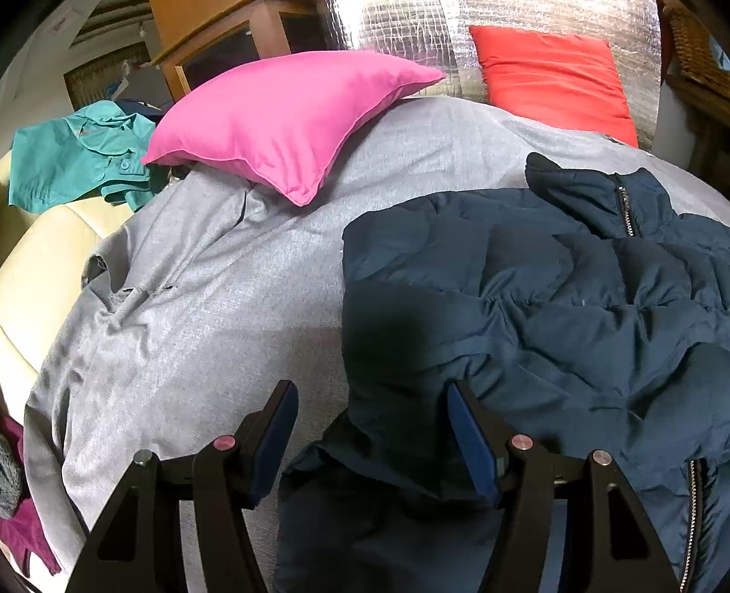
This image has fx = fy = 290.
Q1. Say the depth of the spot at (491,364). Measure in inches.
A1. Approximately 4.5 inches

Q2. Seen from the camera, which is farther off, the spot at (389,137) or the spot at (608,411)?
A2. The spot at (389,137)

Q3. depth from camera for the spot at (292,545)
Measure in inches.
A3. Approximately 3.9 inches

Q4. How far is the spot at (283,496) from me, looking through this camera, in inches?
A4. Approximately 4.7 inches

Q5. Now find how far the spot at (292,545) is from the spot at (608,411). Measure in inches.
A5. Approximately 6.1 inches

Q6. Is it the case that the spot at (590,241) is closer to the camera than the spot at (283,123)?
A6. Yes

